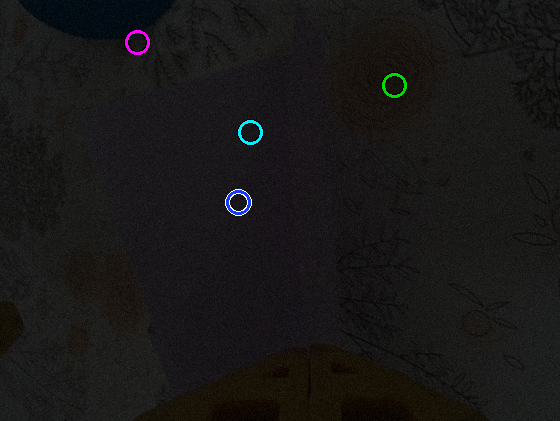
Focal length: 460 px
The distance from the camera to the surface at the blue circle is one hundred twenty-one millimetres.
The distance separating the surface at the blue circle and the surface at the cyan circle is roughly nineteen millimetres.
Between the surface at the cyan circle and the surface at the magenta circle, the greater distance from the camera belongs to the surface at the magenta circle.
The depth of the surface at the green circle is one hundred fifty-seven millimetres.
